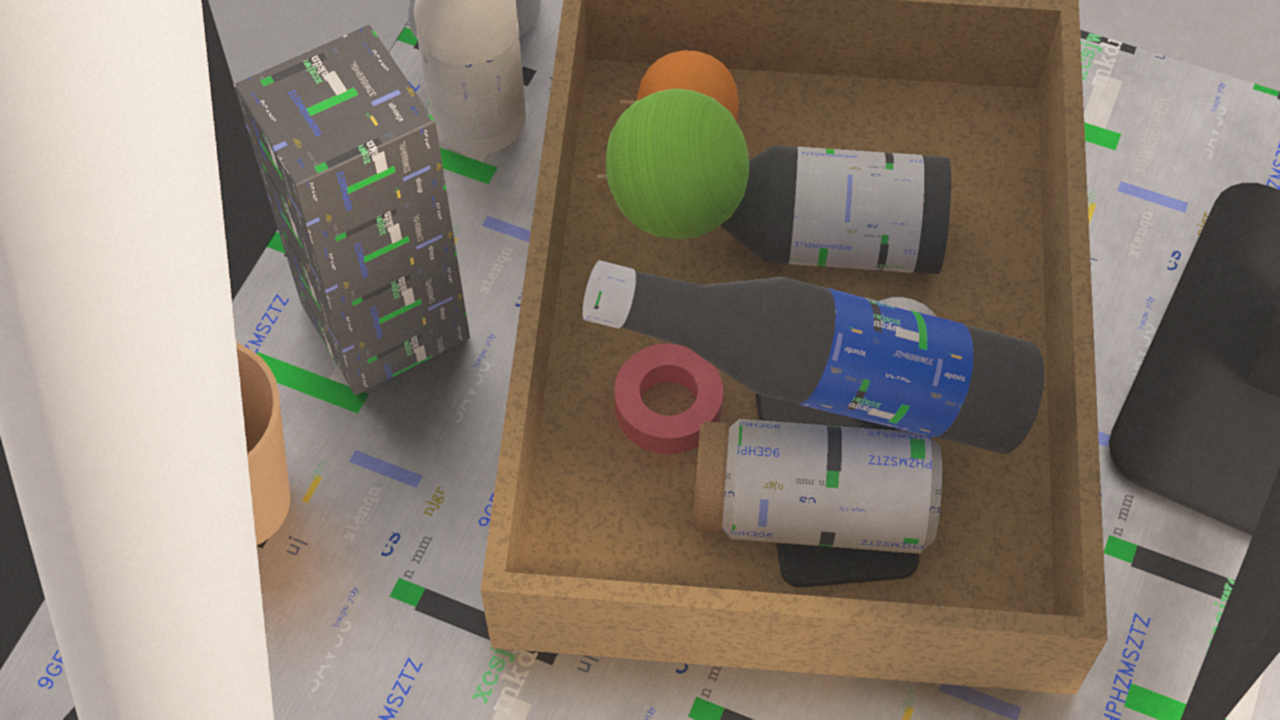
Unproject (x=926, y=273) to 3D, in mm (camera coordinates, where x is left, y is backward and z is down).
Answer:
(-166, -1061, -50)

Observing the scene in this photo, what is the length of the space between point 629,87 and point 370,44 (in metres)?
0.27

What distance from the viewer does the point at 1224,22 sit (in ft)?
7.50

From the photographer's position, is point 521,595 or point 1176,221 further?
point 1176,221

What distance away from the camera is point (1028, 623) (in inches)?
34.45

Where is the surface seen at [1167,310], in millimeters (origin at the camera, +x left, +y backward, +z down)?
(-299, -1041, -28)

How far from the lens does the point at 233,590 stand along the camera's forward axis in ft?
1.91

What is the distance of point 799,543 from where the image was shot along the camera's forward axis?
950mm

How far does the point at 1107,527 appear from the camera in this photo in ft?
3.22

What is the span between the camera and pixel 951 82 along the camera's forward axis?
3.710ft

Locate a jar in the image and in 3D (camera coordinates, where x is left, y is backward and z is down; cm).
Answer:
(818, 485), at (-9.0, -92.5, 6.3)

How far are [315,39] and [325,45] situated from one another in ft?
4.69

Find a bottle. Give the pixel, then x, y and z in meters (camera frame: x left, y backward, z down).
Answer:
(837,352), at (-0.096, -0.895, -0.004)

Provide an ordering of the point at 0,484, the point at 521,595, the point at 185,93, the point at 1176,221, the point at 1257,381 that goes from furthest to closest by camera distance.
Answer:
the point at 0,484
the point at 1176,221
the point at 1257,381
the point at 521,595
the point at 185,93

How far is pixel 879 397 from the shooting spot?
90.7 cm

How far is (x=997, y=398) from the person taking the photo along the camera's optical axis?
3.008 ft

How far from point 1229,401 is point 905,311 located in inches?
8.46

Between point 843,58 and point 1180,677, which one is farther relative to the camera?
point 843,58

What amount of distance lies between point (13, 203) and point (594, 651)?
0.56 metres
